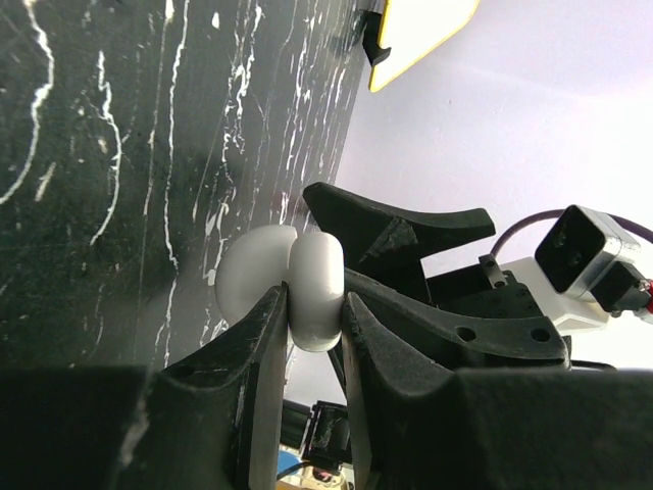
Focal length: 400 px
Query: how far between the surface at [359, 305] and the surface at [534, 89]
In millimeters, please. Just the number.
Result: 666
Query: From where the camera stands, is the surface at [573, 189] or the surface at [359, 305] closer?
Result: surface at [359, 305]
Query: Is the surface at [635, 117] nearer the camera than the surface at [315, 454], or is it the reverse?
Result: surface at [315, 454]
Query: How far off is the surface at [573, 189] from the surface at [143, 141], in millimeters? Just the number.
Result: 743
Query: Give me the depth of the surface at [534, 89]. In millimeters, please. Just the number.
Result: 634
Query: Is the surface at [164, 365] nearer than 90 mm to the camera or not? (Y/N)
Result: N
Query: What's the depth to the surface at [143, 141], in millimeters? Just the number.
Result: 99
